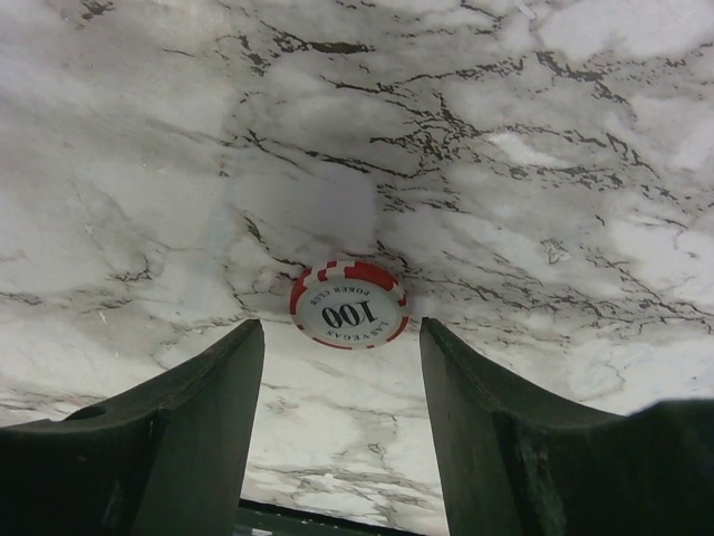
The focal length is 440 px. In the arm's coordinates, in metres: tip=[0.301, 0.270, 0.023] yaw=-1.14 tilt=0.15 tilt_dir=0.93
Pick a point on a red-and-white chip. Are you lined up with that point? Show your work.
Red-and-white chip: pixel (348, 305)
Where the gripper would land: (342, 327)
Gap right in the image ~ 0.002 m
Gap up in the image ~ 0.010 m
Image right, in the arm's axes = (cos(yaw), sin(yaw)) = (cos(-1.14), sin(-1.14)) = (0.418, -0.909)
Image up, in the arm's axes = (-sin(yaw), cos(yaw)) = (0.909, 0.418)
Move = gap right * image right + gap up * image up = 0.002 * (0.418, -0.909) + 0.010 * (0.909, 0.418) = (0.010, 0.002) m
Goal = tip + move = (0.301, 0.270) + (0.010, 0.002) = (0.311, 0.272) m
Distance to move = sqrt(0.010**2 + 0.002**2) = 0.010 m
Lined up (within 0.02 m)? 0.010 < 0.02, so yes
